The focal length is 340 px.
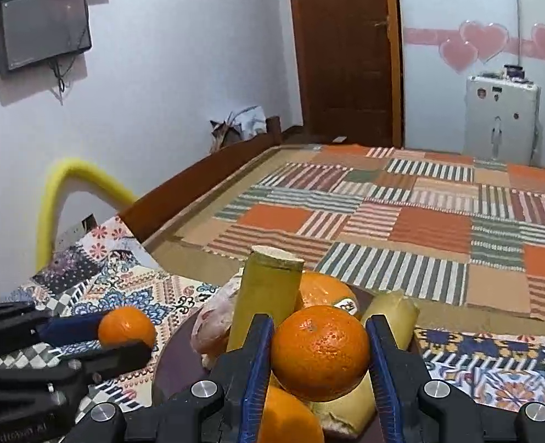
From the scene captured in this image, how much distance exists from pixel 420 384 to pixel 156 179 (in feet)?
5.67

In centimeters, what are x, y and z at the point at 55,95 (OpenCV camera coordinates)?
(-88.0, -50.9, 108.5)

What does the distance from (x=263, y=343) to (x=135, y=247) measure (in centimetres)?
70.9

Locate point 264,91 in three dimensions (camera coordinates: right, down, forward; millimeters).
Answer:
(-78, -994, 2471)

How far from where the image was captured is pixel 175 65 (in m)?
1.65

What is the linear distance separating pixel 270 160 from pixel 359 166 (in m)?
0.35

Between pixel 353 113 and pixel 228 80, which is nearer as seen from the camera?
pixel 228 80

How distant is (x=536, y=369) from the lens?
18.4cm

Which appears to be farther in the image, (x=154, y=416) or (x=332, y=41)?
(x=332, y=41)

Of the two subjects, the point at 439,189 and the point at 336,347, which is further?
the point at 439,189

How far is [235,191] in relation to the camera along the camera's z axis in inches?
42.26

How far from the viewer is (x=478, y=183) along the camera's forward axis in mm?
890

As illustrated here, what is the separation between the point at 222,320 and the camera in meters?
0.21

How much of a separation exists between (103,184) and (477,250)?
4.563ft

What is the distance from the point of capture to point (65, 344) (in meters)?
0.17

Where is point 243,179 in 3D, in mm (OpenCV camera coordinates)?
(-98, -143, 1148)

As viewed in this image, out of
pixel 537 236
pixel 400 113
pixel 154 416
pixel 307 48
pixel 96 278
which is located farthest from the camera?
pixel 307 48

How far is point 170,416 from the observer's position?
67mm

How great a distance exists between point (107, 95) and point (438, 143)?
1.83 meters

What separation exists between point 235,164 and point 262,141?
205mm

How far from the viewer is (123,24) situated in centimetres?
129.3

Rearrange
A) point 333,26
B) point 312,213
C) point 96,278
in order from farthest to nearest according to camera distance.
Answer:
point 333,26, point 312,213, point 96,278

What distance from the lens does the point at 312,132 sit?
2903 millimetres
